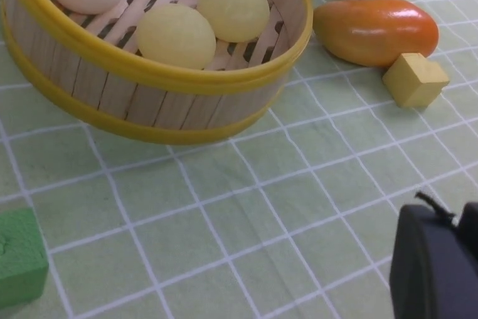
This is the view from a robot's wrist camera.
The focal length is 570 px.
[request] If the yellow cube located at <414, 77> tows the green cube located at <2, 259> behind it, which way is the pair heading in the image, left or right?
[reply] right
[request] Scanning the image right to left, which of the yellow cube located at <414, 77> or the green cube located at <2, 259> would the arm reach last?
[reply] the green cube
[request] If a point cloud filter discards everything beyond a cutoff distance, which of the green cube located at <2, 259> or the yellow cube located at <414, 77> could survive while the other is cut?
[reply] the green cube
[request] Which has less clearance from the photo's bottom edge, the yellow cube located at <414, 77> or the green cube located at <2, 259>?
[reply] the green cube
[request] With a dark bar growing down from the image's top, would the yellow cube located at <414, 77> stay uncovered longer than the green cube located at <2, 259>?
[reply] no
